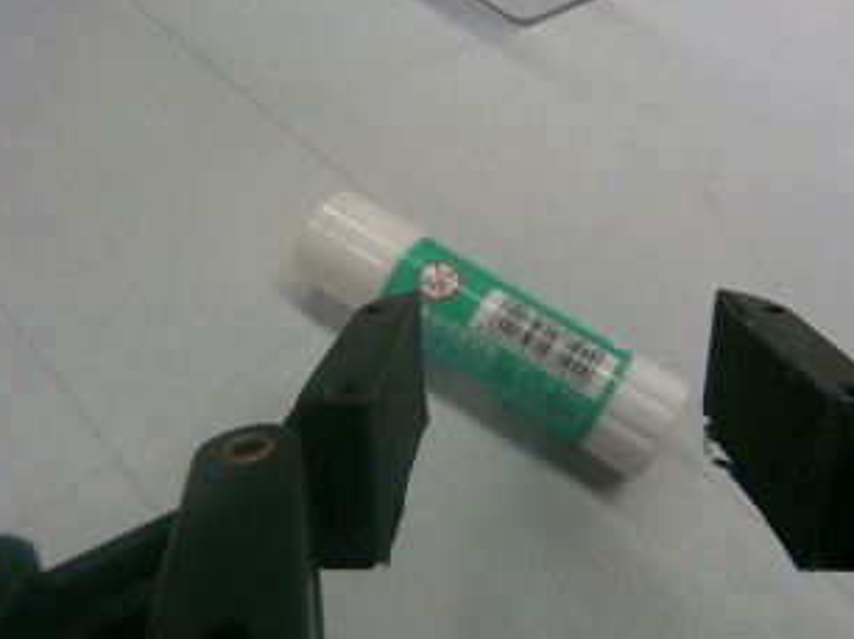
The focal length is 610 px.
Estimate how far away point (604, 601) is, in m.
0.128
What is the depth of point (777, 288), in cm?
18.7
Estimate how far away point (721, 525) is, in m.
0.141
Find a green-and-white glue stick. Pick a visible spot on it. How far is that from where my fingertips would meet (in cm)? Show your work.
Where the fingertips would meet: pixel (560, 338), depth ≈ 11.2 cm
Green-and-white glue stick: pixel (492, 336), depth ≈ 13.5 cm
Ahead = object depth − fingertip depth = 13.5 − 11.2 = 2.3 cm
Right of the fingertips ≈ -1.3 cm
Down from the fingertips ≈ 0.1 cm
Distance = √(ahead² + right² + down²) = √(2.3² + (-1.3)² + 0.1²) = 2.6 cm
